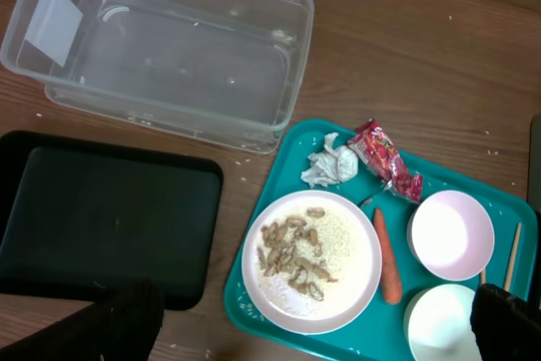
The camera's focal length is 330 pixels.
(1) With the white tissue as the fixed target, is the teal tray at [370, 340] moved down or up in the image?
Options: up | down
Solution: up
(2) To reach the black tray at [107, 207], which way would the teal tray at [370, 340] need to slide across the image, right or left?
Options: left | right
Solution: left
(3) Which way along the image's horizontal axis does the black tray at [107, 207] need to go to meet the plate at [356, 286]? Reply with left or right.
Options: left | right
Solution: right
(4) Which side of the image would the white tissue move toward on its way to the black tray at [107, 207], the left or the right?
Options: left | right
Solution: left
(5) For the red wrapper to end up horizontally centred in the image, which way sideways does it need to move?
Options: left | right
Solution: left
(6) Considering only the vertical axis of the image, is the plate at [356, 286] down or up from the red wrapper?
Options: down | up
Solution: down
